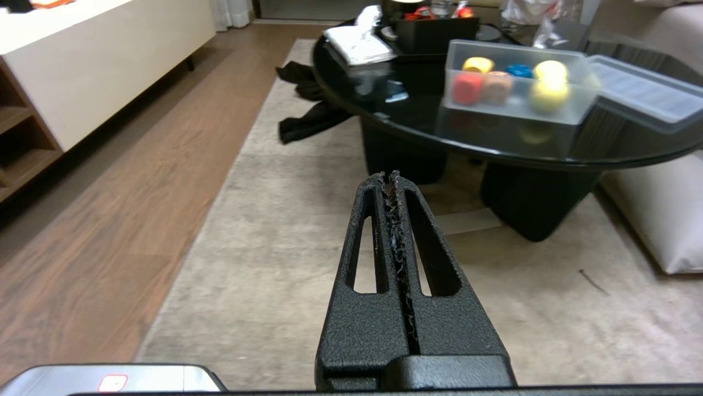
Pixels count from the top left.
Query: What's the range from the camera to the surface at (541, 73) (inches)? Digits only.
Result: 27.8
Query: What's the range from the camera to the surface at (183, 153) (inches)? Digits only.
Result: 51.8
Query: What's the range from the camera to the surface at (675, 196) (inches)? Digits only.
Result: 38.0
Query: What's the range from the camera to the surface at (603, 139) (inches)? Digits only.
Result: 24.4
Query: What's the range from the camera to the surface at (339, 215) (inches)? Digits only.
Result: 42.1
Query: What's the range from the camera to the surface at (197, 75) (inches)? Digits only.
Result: 73.0
